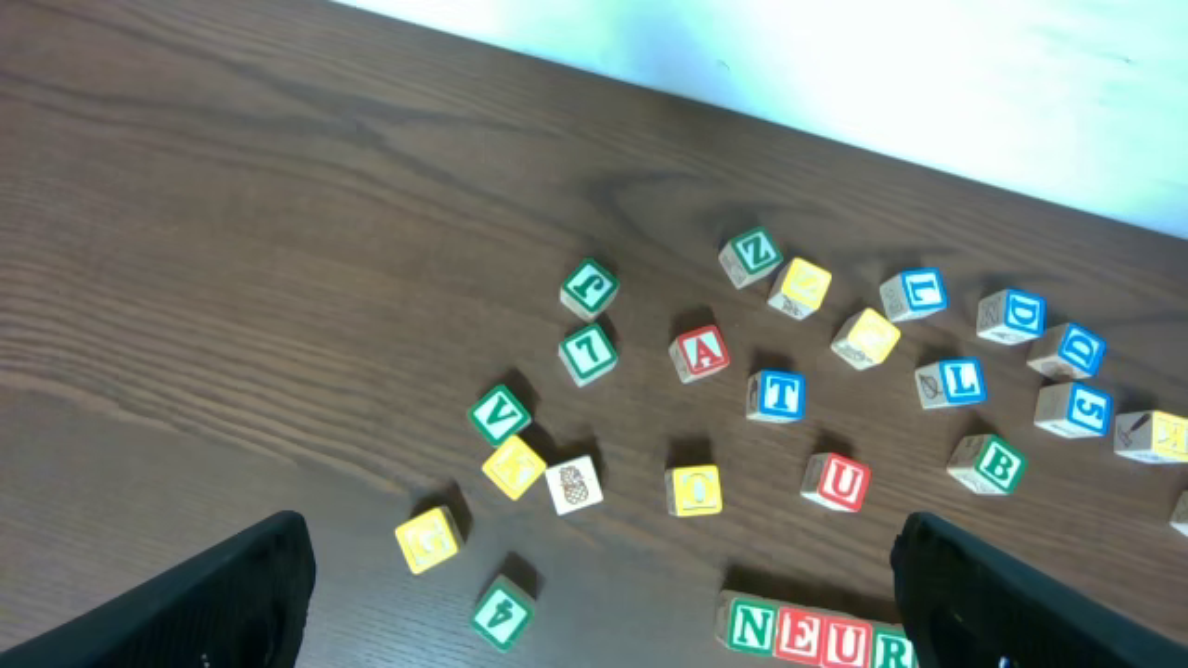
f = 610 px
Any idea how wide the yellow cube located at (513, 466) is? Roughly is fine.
Approximately 31 millimetres.
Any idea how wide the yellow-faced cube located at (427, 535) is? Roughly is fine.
Approximately 34 millimetres.
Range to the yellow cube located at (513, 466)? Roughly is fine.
Approximately 381 millimetres.
